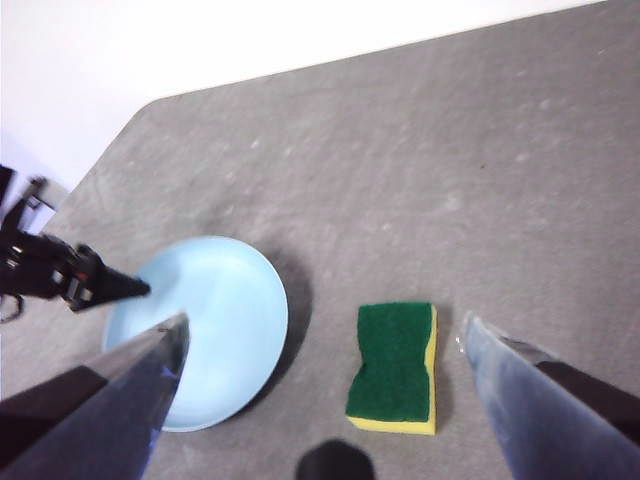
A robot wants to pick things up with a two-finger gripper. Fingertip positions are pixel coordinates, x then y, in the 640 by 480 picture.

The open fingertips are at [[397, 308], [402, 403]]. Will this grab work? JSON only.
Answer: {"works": false, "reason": "finger_hits_object"}

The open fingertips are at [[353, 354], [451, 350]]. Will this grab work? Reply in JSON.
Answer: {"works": true}

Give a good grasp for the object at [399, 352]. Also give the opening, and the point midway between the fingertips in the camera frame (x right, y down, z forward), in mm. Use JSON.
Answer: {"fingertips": [[355, 369], [449, 368]], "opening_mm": 82, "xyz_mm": [61, 111, 383]}

